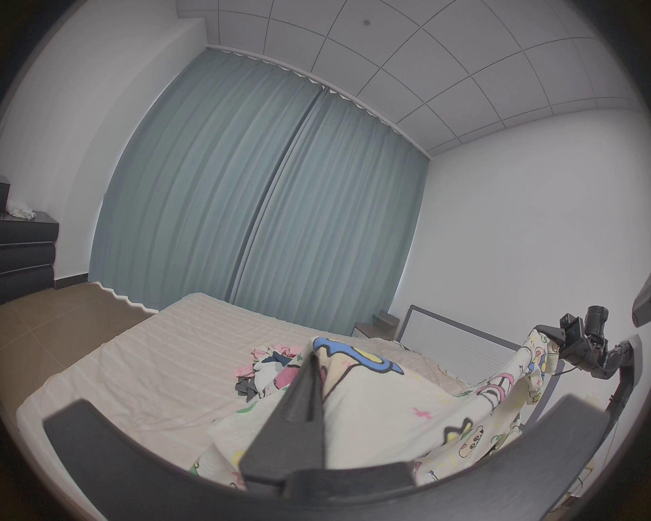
Input: Judging from the image, how far is the point at 484,229 from the point at 414,245 (meters)? Reply in plain English.
Output: 0.87 m or so.
Input: How far does the point at 393,201 sit from the point at 274,259 (meters)? Reply in plain English.
Output: About 1.48 m apart.
Input: quick q: the point at 200,347 farther from cam than the point at 484,229? Answer yes or no.
Output: No.
Input: whats closer to the camera the point at 414,245 or the point at 260,116
Reply in plain English.
Output: The point at 260,116 sits closer.
